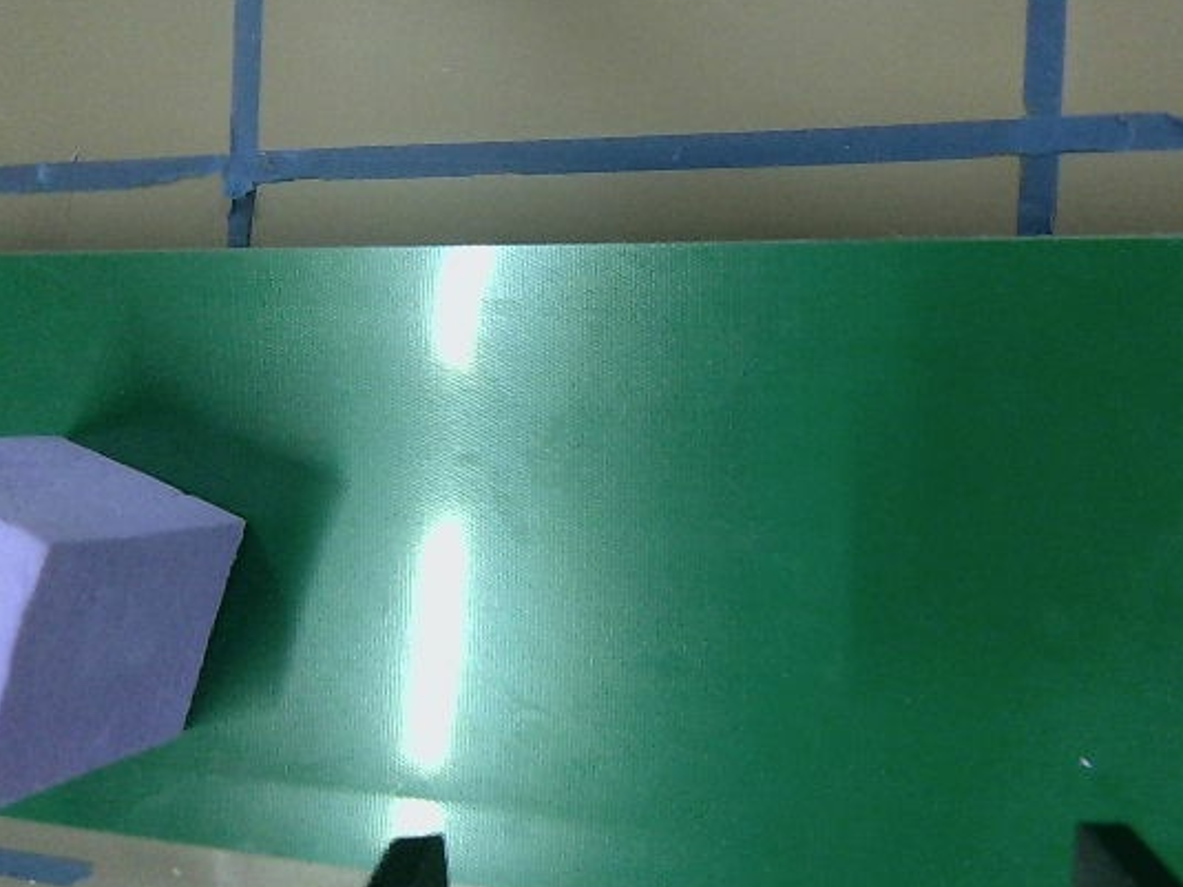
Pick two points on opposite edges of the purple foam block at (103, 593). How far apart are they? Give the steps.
True size ≈ 7.6 cm
Edges: (103, 458), (103, 764)
Apparent size = 764 - 458 = 306 px
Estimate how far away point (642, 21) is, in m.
0.299
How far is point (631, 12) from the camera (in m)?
0.300
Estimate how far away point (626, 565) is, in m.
0.236
